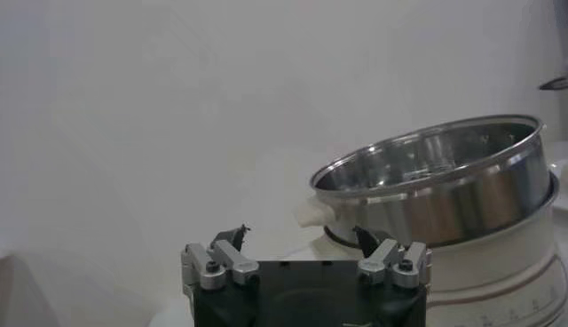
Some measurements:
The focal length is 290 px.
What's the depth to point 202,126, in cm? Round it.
66 cm

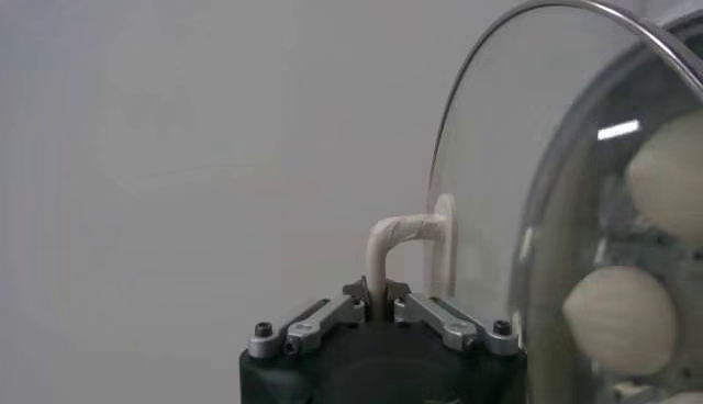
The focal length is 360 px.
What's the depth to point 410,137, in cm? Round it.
52 cm

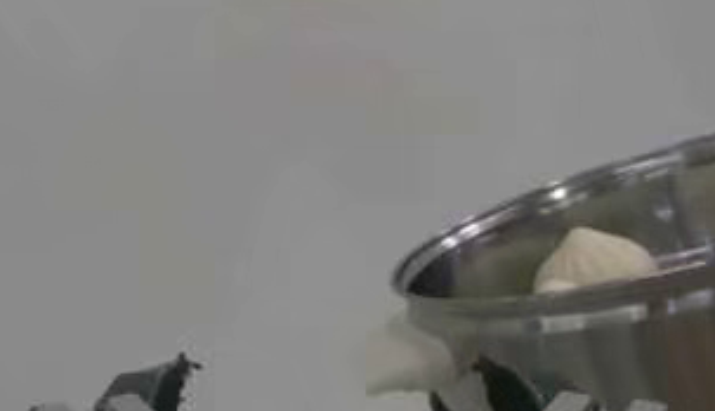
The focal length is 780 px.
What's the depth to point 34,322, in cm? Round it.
67 cm

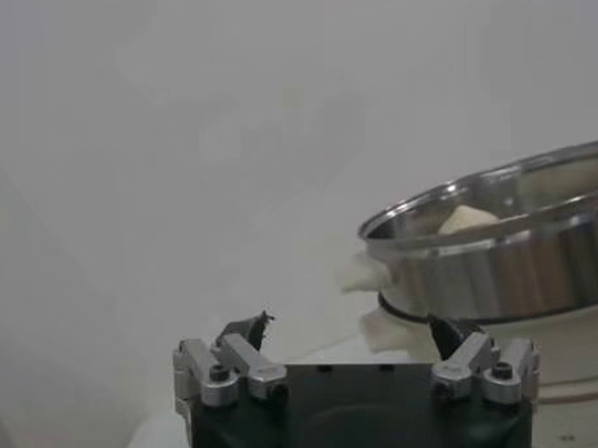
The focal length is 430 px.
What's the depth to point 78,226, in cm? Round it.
68 cm

